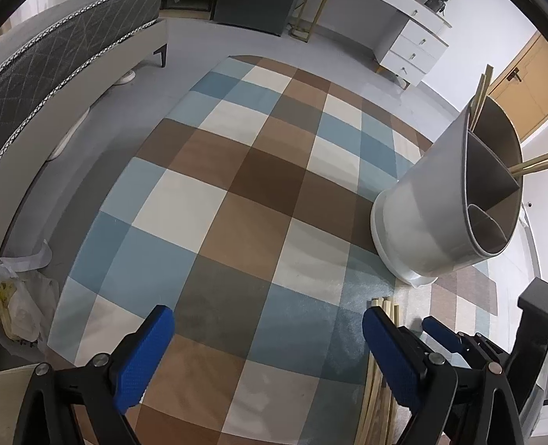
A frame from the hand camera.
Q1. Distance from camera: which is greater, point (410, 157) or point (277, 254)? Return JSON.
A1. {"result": "point (410, 157)"}

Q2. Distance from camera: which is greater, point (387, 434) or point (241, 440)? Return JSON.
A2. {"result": "point (387, 434)"}

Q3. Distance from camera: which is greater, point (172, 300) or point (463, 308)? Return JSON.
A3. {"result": "point (463, 308)"}

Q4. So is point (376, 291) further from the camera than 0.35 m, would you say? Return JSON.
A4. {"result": false}

